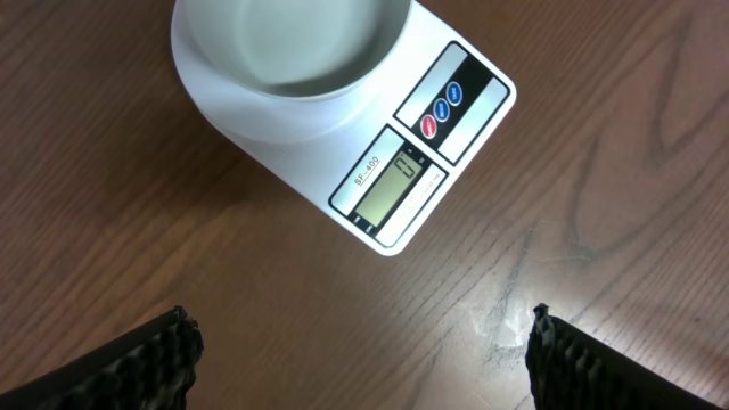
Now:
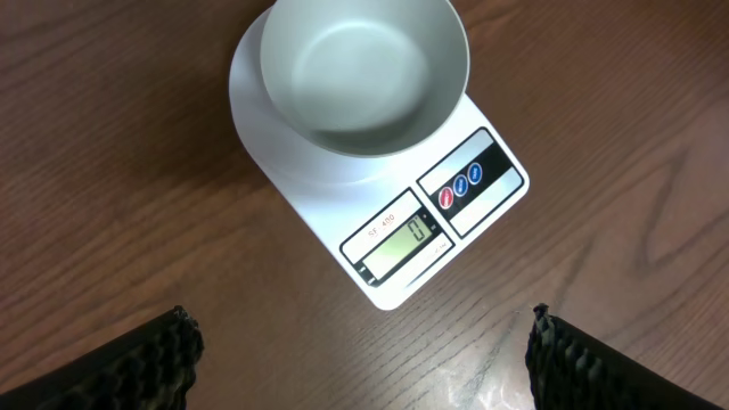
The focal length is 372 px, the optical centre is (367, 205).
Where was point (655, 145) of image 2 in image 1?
[653, 16]
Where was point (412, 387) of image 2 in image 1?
[436, 326]
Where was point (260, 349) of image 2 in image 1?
[276, 319]
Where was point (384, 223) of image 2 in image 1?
[369, 167]
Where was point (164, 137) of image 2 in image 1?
[131, 132]
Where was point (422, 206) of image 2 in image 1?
[405, 141]
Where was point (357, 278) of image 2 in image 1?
[354, 229]
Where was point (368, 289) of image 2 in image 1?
[368, 239]
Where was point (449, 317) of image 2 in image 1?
[459, 249]
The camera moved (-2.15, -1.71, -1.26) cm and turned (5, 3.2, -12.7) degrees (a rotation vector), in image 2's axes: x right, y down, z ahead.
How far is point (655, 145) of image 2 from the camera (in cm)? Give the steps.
Same point in image 1: (653, 16)
Lens distortion: small
With the camera's turn undone = (653, 16) rotated by (-5, -3.2, 12.7) degrees = (641, 121)
Shift in y = 121 - 145 = -24 px
Pixels from centre = 121 - 205 = -84 px
Depth = (focal length × move down - pixels from centre × move ahead) / shift = (372 × (-1.71) - (-84) × (-1.26)) / (-24) = (-636.12 - 105.84) / (-24) = -741.96 / (-24) = 30.9 cm
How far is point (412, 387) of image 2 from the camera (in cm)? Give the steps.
Same point in image 1: (436, 326)
Lens distortion: small
With the camera's turn undone = (436, 326) rotated by (-5, -3.2, 12.7) degrees = (384, 372)
Shift in x = 384 - 412 = -28 px
Pixels from centre = 384 - 367 = 17 px
Depth = (focal length × move right - pixels from centre × move ahead) / shift = (372 × (-2.15) - 17 × (-1.26)) / (-28) = (-799.8 - (-21.42)) / (-28) = -778.38 / (-28) = 27.8 cm
